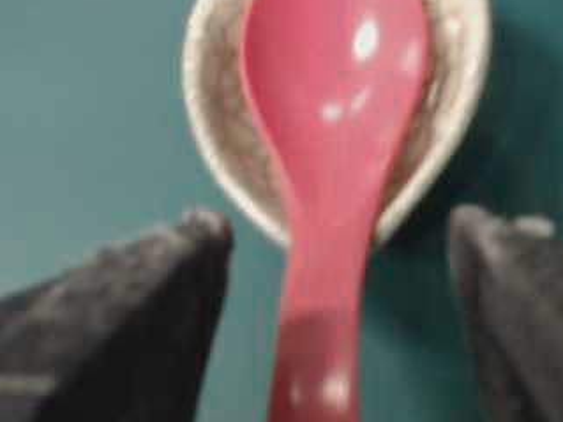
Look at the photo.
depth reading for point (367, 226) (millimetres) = 196
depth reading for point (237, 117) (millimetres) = 233
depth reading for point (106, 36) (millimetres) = 280
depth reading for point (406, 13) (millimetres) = 227
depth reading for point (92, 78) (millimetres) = 272
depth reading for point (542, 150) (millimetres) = 229
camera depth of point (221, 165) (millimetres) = 216
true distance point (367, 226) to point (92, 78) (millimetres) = 102
